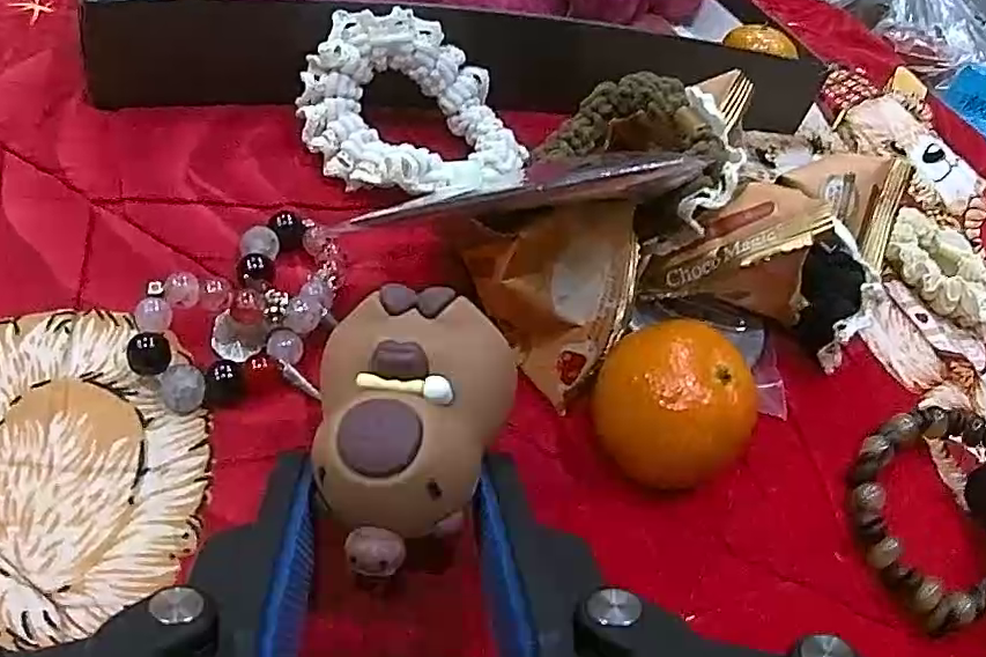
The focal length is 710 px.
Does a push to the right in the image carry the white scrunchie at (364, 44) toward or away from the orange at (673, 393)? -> toward
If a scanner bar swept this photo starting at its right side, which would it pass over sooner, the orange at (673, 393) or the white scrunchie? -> the orange
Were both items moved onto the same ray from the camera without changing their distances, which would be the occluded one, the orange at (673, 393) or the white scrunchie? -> the white scrunchie
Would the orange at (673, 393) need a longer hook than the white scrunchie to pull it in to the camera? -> no
